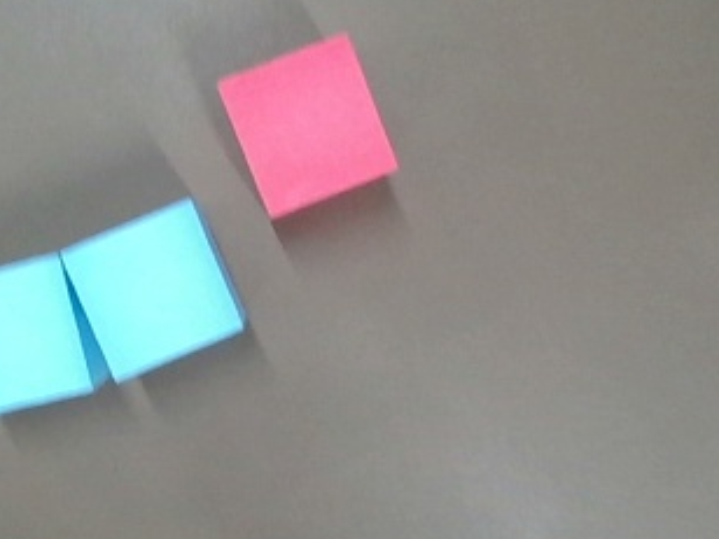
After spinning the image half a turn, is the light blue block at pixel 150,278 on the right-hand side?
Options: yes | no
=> yes
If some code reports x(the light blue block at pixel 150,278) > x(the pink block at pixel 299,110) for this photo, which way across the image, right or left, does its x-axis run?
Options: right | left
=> left
